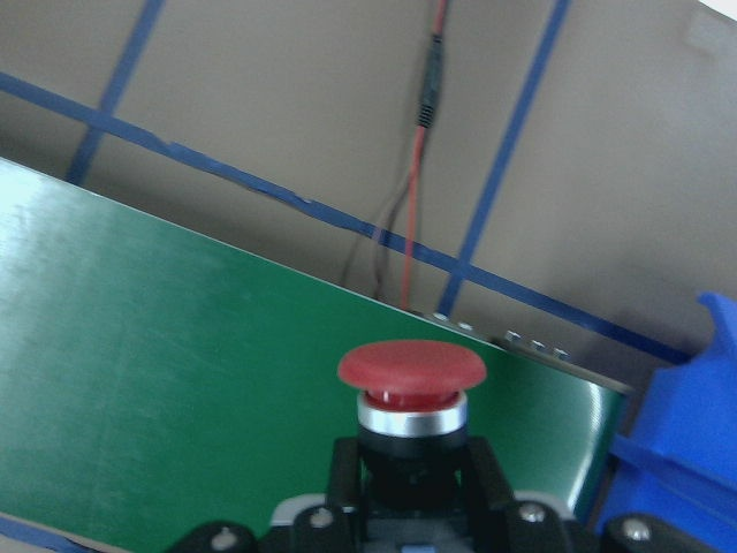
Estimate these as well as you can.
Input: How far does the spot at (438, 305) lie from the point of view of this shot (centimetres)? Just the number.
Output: 34.6
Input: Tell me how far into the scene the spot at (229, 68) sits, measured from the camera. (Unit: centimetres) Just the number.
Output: 32.6
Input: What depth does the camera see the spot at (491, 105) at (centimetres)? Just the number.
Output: 35.0
